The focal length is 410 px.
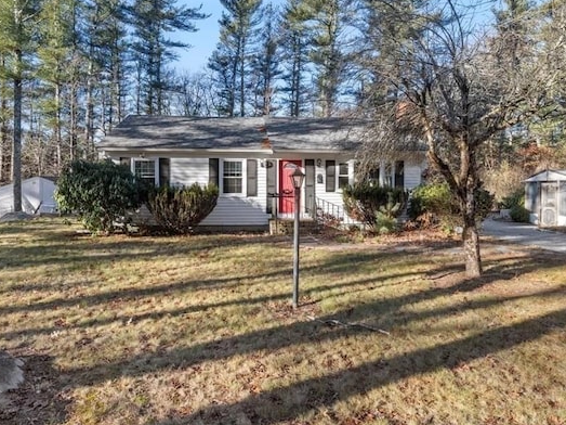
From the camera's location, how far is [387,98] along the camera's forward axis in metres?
7.03

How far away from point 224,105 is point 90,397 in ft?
84.7

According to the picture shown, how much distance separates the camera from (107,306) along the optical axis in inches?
223

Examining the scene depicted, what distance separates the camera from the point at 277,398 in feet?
11.4

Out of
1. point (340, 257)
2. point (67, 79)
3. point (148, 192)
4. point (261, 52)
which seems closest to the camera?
point (340, 257)

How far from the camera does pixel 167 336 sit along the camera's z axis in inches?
183

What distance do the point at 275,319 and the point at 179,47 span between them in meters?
23.6

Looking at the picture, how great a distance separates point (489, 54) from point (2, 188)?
25.1 m

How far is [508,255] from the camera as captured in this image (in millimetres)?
9225

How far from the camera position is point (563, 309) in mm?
5665

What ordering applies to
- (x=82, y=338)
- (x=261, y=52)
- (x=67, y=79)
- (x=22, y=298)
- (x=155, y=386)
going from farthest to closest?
(x=261, y=52), (x=67, y=79), (x=22, y=298), (x=82, y=338), (x=155, y=386)

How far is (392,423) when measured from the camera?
10.4 ft

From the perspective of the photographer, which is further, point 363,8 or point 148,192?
point 148,192

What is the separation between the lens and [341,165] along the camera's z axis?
13703 mm

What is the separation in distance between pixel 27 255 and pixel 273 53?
2127cm

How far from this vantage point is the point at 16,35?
15.2 meters

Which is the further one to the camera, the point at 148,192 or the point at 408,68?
the point at 148,192

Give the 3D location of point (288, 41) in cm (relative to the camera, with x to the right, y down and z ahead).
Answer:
(25, -793, 1897)

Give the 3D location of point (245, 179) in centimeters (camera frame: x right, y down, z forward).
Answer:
(-123, -108, 1338)

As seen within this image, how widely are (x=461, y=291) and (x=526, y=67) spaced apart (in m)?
3.32

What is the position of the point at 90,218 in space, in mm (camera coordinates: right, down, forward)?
(-4924, 146, 10497)

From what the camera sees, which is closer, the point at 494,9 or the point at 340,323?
the point at 340,323

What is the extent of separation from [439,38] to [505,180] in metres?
20.4
